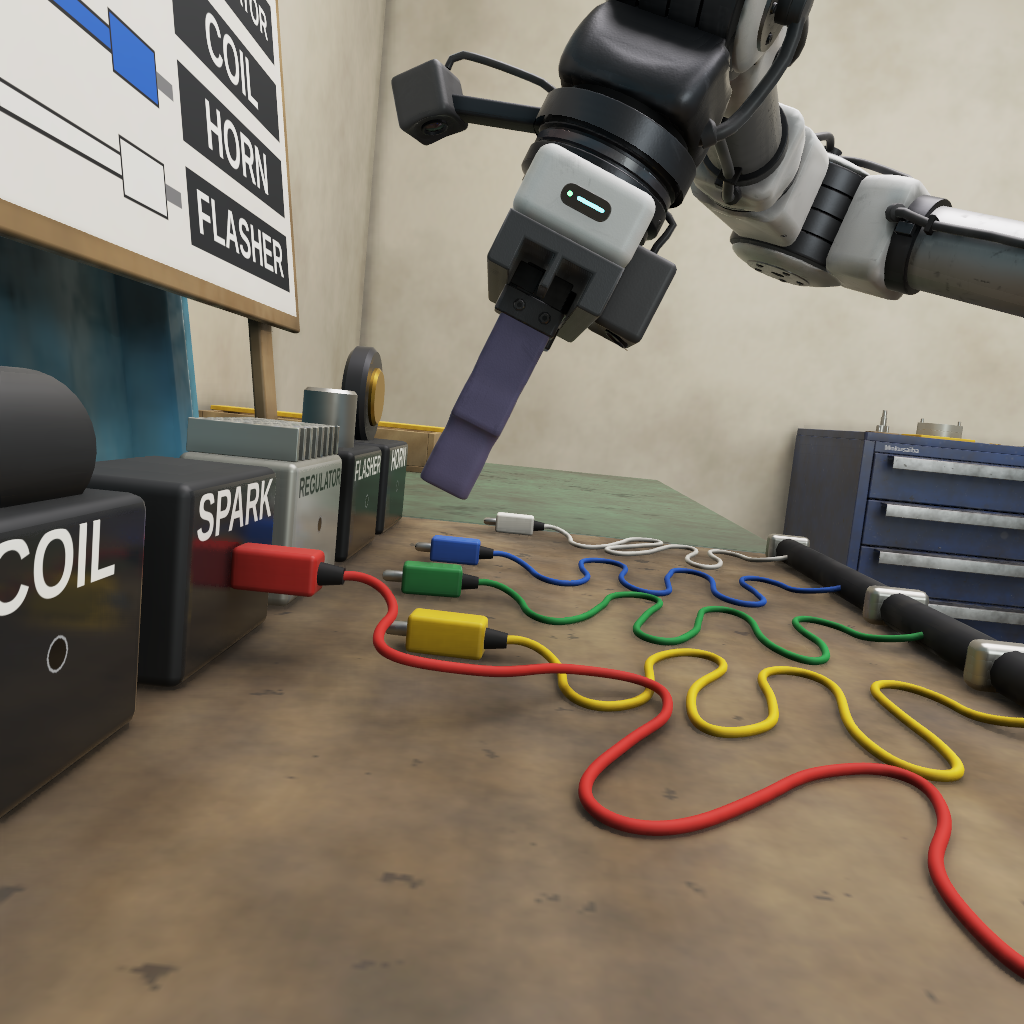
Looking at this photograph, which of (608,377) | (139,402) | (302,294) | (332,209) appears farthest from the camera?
(608,377)

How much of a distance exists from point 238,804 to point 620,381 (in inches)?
80.70

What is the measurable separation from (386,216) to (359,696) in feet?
6.753

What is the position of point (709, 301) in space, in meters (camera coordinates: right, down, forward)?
(0.487, -0.519, 2.143)

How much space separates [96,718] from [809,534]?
1949mm

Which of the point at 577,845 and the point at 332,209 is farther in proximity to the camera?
the point at 332,209

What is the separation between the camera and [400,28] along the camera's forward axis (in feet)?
6.877

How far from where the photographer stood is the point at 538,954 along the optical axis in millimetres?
145

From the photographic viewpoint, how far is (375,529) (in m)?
0.571

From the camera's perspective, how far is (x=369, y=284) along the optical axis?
7.105 ft

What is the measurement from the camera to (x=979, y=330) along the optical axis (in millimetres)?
2130

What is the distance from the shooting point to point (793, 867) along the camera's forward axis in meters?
0.183

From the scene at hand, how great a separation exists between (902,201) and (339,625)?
1.638 ft

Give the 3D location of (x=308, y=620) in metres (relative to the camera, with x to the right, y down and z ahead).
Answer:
(-0.080, 0.043, 0.343)

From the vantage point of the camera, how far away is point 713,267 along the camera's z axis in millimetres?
2134

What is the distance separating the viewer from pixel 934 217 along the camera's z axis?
58.6 cm

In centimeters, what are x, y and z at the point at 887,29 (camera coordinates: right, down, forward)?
(89.0, -114.3, 206.1)

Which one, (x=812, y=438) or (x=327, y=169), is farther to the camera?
(x=812, y=438)

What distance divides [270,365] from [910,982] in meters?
0.493

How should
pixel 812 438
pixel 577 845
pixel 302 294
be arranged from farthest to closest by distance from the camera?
pixel 812 438, pixel 302 294, pixel 577 845

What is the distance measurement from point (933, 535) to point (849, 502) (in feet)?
0.563

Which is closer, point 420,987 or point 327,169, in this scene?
point 420,987

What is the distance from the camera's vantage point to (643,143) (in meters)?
0.329
